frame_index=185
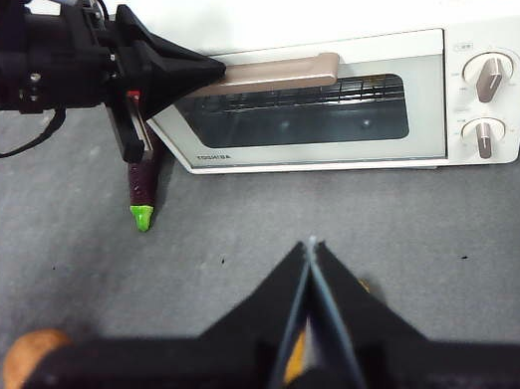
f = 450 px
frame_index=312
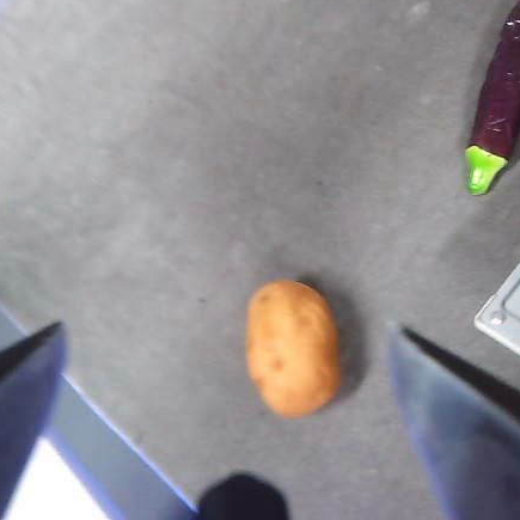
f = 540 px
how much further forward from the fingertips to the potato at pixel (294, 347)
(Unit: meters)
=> 0.177 metres
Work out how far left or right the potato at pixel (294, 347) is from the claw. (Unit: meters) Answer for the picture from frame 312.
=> 0.038 metres to the right
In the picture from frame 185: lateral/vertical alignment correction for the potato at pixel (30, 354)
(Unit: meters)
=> 0.258 metres to the left, 0.238 metres down
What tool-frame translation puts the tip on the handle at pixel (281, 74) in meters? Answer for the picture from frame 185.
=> 0.025 metres to the left, 0.011 metres up, 0.239 metres forward
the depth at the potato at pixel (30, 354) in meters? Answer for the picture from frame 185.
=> 0.409 metres
